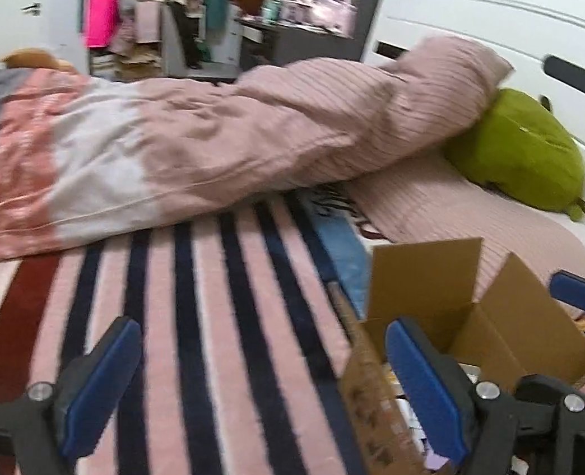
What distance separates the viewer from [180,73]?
1727mm

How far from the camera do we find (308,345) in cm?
39.1

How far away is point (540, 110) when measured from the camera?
0.552 m

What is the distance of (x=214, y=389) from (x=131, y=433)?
9.9cm

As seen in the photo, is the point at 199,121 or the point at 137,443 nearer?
the point at 137,443

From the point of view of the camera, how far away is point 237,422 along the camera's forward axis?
0.298m

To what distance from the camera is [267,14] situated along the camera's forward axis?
1.691m

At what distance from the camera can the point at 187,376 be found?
32.8 cm

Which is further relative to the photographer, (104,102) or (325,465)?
(104,102)

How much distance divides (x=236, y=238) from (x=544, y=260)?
0.485 metres

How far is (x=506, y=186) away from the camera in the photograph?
0.597 meters

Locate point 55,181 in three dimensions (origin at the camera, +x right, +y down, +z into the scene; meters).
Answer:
(-0.350, -0.081, 0.419)

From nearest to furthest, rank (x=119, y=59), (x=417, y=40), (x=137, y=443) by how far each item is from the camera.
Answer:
(x=137, y=443), (x=417, y=40), (x=119, y=59)

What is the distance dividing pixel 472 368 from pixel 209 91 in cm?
69.6

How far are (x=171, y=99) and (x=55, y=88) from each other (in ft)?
0.825

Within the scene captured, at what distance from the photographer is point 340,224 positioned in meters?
0.605

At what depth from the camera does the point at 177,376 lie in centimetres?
32.6

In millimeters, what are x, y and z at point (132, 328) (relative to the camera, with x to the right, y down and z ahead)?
(-54, 31, 105)

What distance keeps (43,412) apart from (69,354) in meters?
0.323

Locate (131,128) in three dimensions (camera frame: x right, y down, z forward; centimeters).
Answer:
(-25.3, -17.3, 48.3)

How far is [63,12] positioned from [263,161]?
2861 mm

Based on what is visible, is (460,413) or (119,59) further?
(119,59)

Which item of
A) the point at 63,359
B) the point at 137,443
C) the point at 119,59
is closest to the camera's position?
the point at 137,443
